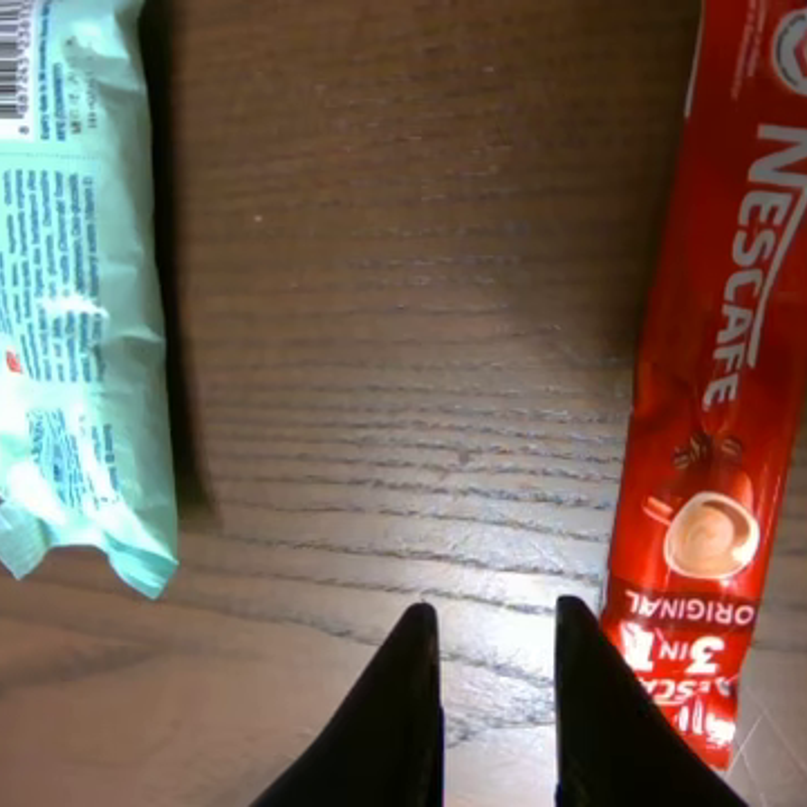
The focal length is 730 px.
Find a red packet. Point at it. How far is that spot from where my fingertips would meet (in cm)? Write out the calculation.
Where the fingertips would meet: at (482, 667), depth ~ 9.5 cm
Red packet: at (792, 52), depth ~ 10.6 cm
Forward = object depth - fingertip depth = 10.6 - 9.5 = 1.1 cm
Right of the fingertips ~ 4.5 cm
Down from the fingertips ~ -8.6 cm
Total distance = sqrt(forward**2 + right**2 + down**2) = sqrt(1.1**2 + 4.5**2 + (-8.6)**2) = 9.8 cm
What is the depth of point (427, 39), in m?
0.14
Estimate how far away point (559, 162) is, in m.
0.14
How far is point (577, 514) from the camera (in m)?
0.15
